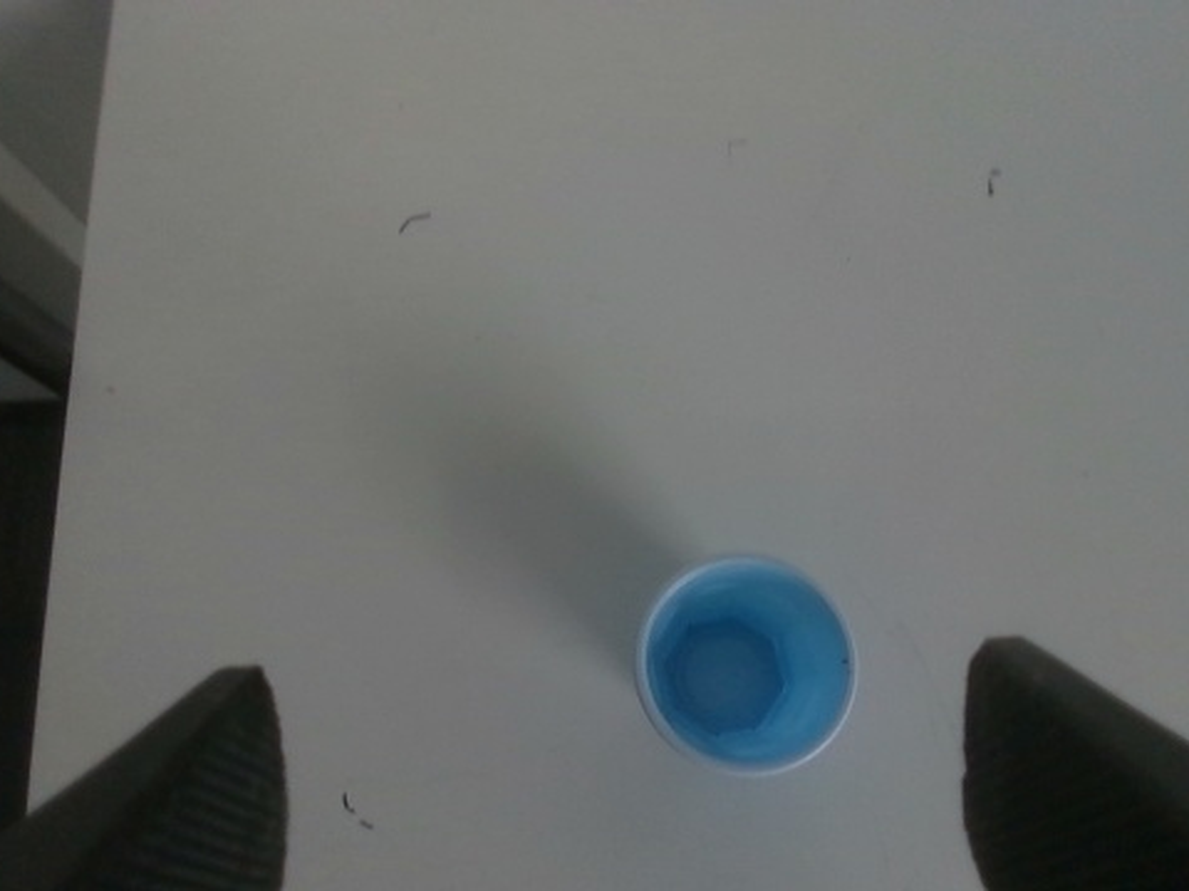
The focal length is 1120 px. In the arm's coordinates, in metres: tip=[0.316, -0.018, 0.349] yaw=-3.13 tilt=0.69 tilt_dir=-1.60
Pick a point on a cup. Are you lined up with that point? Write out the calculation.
Cup: pixel (746, 667)
Going straight down, the gripper lands at: (596, 799)
Offset right in the picture ≈ 0.058 m
Offset up in the picture ≈ 0.045 m
Picture right, in the arm's axes = (cos(yaw), sin(yaw)) = (cos(-3.13), sin(-3.13)) = (-1.000, -0.012)
Picture up, in the arm's axes = (-sin(yaw), cos(yaw)) = (0.012, -1.000)
Move = offset right × picture right + offset up × picture up = 0.058 × (-1.000, -0.012) + 0.045 × (0.012, -1.000) = (-0.057, -0.046) m
Goal = tip + move = (0.316, -0.018) + (-0.057, -0.046) = (0.259, -0.064) m
Length of the move = √((-0.057)² + (-0.046)²) = 0.073 m
Lined up (within 0.02 m)? 0.073 ≥ 0.02, so no
